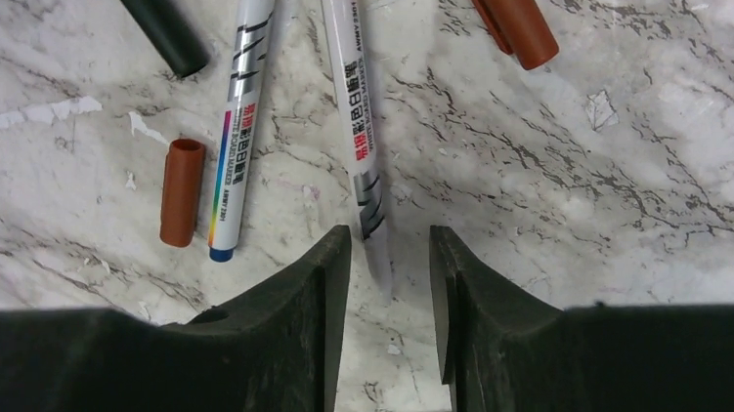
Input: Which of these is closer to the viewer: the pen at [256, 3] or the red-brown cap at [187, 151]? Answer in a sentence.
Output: Of the two, the pen at [256, 3] and the red-brown cap at [187, 151], the one nearest the camera is the pen.
